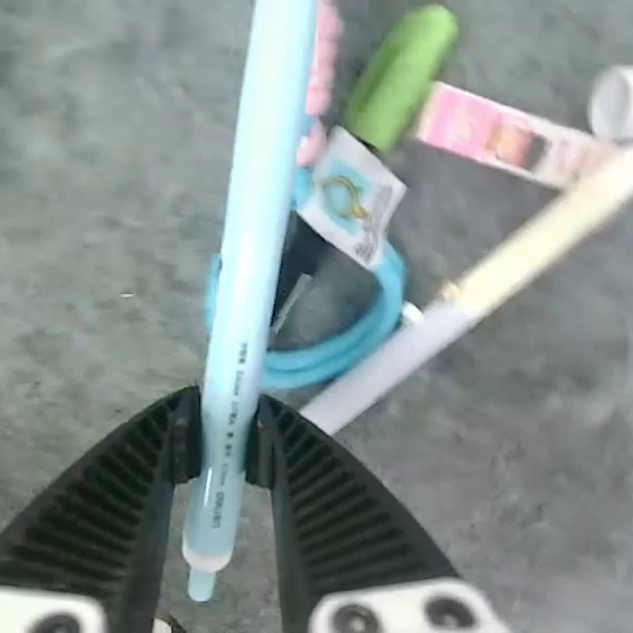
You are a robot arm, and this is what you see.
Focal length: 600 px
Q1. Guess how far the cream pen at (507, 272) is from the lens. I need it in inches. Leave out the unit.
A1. 6.8

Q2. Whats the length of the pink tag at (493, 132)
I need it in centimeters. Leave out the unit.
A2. 5.0

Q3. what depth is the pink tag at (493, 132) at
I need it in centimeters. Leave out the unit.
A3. 16.7

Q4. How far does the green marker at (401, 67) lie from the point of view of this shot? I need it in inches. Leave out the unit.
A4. 6.4

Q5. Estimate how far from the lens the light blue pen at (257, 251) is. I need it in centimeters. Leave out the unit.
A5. 11.6

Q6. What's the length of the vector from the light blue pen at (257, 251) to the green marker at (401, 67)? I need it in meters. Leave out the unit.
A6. 0.082

